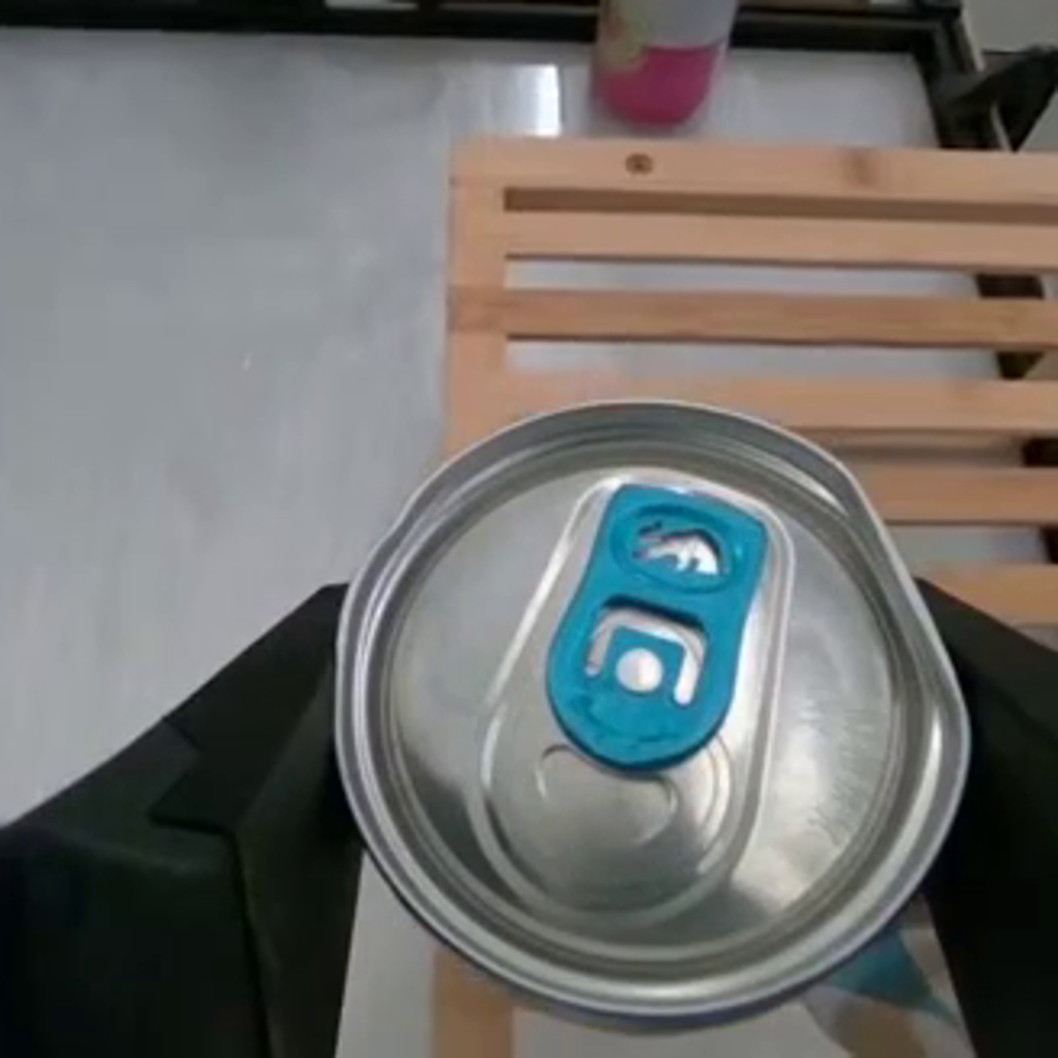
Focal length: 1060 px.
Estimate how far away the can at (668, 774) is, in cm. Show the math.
Actual size ≈ 5.1 cm
Edges: (499, 436), (781, 999)
Size in pixels = sqrt((781 - 499)^2 + (999 - 436)^2) = 630 px
Depth = focal length * actual size / size in pixels = 1060 * 5.1 / 630 = 8.6 cm
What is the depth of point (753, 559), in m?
0.093
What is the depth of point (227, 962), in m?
0.061
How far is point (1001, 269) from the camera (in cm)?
30.5
